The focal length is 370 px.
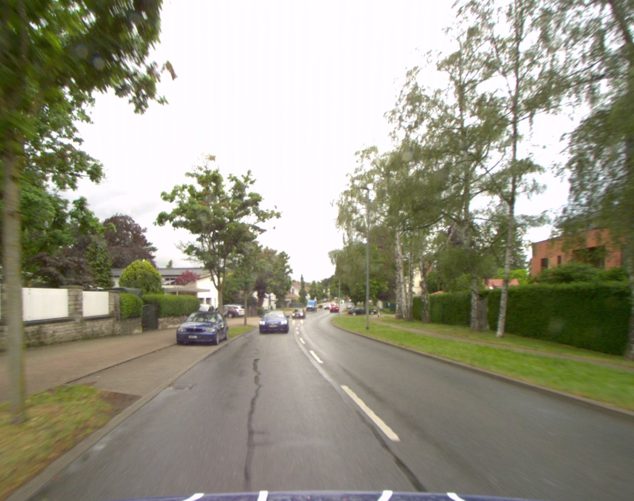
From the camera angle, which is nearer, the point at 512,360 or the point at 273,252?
the point at 512,360

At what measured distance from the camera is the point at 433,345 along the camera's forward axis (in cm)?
1423

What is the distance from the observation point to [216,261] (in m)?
19.0

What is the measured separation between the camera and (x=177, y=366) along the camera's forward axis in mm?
9588

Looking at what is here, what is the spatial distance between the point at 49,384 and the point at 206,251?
1172 cm

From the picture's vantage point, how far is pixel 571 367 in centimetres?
973

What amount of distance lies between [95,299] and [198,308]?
15.5 metres

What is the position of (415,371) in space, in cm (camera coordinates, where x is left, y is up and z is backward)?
(-240, -306, -939)

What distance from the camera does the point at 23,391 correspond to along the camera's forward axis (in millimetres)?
5769

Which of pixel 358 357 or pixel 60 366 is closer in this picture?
pixel 60 366

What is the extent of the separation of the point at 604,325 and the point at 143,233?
6652 centimetres

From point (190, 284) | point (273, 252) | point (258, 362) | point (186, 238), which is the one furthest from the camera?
point (273, 252)

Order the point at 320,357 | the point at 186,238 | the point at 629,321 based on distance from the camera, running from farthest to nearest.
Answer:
the point at 186,238, the point at 629,321, the point at 320,357

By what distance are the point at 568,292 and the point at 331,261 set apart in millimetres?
26351

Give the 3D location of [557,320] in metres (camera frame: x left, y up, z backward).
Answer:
(-10.65, -3.30, -18.13)

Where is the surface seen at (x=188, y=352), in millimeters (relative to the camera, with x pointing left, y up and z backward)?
(4830, -3703, -12641)

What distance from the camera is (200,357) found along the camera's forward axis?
11.2 metres

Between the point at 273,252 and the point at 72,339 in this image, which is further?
the point at 273,252

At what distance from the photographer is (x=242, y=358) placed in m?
11.4

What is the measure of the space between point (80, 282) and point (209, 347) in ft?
22.5

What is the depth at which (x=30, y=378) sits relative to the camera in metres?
6.72

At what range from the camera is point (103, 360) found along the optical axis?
947 centimetres

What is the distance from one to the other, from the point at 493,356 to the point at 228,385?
27.0ft
